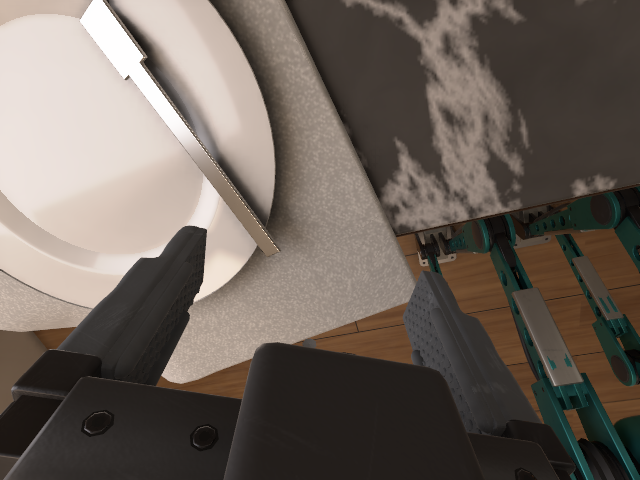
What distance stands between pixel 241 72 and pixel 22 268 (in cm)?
25.2

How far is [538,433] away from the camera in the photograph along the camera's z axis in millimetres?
87

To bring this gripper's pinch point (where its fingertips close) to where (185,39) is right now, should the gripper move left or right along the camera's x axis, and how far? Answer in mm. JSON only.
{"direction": "left", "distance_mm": 77}

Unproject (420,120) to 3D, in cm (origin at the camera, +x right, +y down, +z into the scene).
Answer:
(7.1, -8.4, 24.4)

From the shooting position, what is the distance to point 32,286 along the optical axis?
0.989 ft

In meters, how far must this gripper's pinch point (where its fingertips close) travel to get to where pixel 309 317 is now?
0.171

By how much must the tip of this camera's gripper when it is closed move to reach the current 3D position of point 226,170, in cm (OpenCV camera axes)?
(-6.2, -6.5, 8.9)

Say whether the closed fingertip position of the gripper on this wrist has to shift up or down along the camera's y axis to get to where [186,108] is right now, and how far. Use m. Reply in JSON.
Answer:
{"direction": "up", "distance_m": 0.105}

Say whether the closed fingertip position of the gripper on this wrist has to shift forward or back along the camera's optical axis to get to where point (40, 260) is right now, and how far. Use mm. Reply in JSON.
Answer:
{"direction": "forward", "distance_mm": 133}

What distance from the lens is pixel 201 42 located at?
0.691 feet

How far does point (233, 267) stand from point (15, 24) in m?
0.209

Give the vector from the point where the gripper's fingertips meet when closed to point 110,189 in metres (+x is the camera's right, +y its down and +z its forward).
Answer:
(-0.157, -0.055, 0.110)

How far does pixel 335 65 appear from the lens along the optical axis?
23.2 cm

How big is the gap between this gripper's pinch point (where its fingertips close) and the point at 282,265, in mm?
141

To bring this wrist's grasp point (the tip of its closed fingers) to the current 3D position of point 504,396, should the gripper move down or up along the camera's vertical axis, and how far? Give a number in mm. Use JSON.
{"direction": "down", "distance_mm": 27}

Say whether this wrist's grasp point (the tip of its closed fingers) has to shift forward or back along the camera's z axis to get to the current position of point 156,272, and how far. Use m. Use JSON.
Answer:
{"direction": "back", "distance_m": 0.046}

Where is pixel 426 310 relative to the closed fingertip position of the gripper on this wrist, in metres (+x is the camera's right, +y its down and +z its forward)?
(0.048, 0.013, -0.015)

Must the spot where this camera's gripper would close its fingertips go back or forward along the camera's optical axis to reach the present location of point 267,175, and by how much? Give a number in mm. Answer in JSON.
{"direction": "forward", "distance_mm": 88}

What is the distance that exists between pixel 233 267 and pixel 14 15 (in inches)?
8.32

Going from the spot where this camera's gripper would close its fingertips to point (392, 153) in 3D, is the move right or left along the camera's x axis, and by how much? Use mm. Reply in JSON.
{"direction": "right", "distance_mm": 57}
